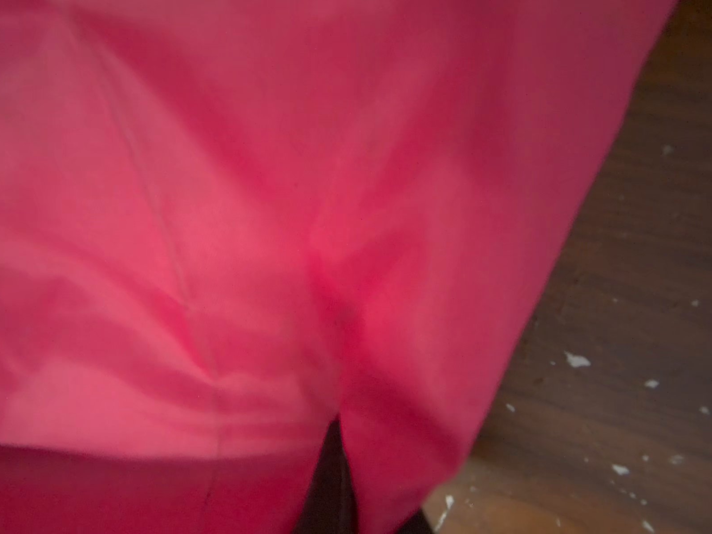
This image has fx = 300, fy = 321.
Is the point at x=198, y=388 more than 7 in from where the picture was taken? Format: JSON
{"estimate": false}
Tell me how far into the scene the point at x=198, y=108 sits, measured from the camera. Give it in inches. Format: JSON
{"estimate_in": 2.9}
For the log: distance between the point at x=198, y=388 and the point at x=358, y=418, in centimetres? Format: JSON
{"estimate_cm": 4.8}
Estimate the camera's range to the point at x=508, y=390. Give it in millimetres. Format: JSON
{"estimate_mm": 104}
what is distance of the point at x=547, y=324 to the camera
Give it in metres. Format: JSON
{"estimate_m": 0.100}
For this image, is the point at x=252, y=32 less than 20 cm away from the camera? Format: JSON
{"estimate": true}
